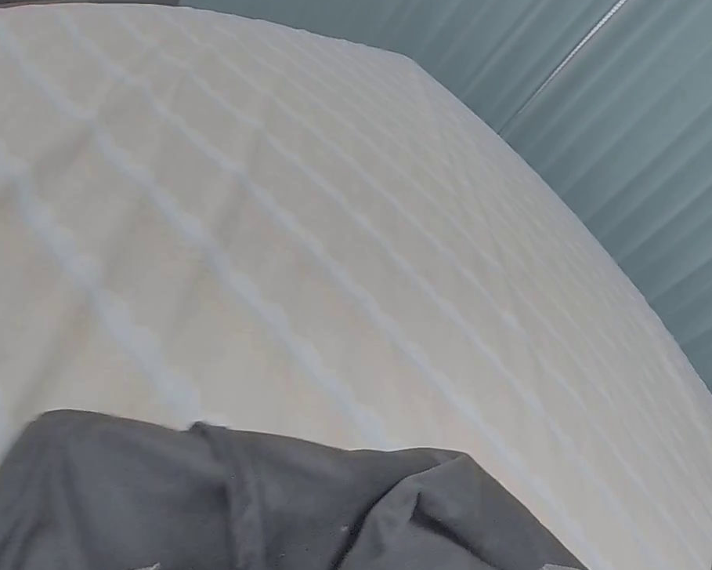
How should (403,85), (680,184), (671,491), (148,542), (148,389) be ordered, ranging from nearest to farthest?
(148,542)
(148,389)
(671,491)
(403,85)
(680,184)

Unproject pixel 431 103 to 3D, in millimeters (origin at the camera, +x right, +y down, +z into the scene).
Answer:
(159, -395, 862)

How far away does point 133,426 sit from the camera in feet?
0.47

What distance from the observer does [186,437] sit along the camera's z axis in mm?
154

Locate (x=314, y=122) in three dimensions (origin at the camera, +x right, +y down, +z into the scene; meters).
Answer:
(-0.046, -0.186, 0.462)

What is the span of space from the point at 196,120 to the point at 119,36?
18.4 centimetres

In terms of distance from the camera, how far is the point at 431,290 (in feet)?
1.18

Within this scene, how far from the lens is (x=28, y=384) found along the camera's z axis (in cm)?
14.3

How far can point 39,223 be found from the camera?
0.20 m

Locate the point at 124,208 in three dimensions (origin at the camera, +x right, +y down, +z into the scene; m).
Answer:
(-0.142, -0.052, 0.235)

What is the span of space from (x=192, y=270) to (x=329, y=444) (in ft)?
0.42

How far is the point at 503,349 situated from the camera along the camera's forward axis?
1.190ft

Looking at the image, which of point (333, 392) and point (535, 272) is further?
point (535, 272)

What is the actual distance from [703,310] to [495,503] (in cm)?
148.3

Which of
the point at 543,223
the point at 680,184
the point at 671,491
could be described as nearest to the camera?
the point at 671,491

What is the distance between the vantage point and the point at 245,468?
6.02 inches

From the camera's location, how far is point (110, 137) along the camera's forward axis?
0.27 meters

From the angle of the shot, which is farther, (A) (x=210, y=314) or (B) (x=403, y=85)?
(B) (x=403, y=85)

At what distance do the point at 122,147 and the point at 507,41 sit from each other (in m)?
1.37

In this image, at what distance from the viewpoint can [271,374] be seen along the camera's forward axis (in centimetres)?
21.5

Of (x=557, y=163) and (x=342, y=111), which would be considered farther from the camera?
(x=557, y=163)

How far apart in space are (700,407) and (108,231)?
44.77 inches

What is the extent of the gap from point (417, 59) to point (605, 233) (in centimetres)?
87.9
